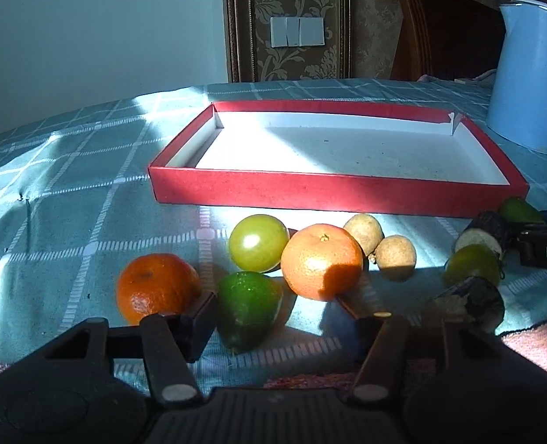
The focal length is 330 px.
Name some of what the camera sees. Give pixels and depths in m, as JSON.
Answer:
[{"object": "red tray", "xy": [328, 194], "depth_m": 0.236}, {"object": "green fruit", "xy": [247, 308], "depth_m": 0.146}, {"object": "blue kettle", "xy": [539, 83], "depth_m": 0.326}, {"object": "yellow-green round fruit", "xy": [258, 243], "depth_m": 0.183}]

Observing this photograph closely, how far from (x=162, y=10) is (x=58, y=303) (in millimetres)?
814

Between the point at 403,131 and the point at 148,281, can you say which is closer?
the point at 148,281

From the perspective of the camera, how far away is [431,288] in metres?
0.181

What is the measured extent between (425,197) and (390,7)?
1108 mm

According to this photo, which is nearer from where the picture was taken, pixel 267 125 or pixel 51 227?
pixel 51 227

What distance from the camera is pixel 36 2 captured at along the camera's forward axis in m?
0.525

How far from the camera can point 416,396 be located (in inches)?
2.17

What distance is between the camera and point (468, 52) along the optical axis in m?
1.087

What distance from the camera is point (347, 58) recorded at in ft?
3.089

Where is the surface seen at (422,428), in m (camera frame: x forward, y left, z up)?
(0.046, -0.027, -0.038)

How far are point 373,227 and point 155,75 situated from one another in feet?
2.661

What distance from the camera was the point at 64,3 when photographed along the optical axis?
566mm

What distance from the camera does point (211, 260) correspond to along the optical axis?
0.683 feet

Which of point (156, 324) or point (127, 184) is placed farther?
point (127, 184)

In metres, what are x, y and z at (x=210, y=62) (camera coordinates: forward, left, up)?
(0.822, 0.176, 0.442)

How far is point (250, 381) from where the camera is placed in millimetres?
137

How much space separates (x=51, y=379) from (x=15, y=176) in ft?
1.384
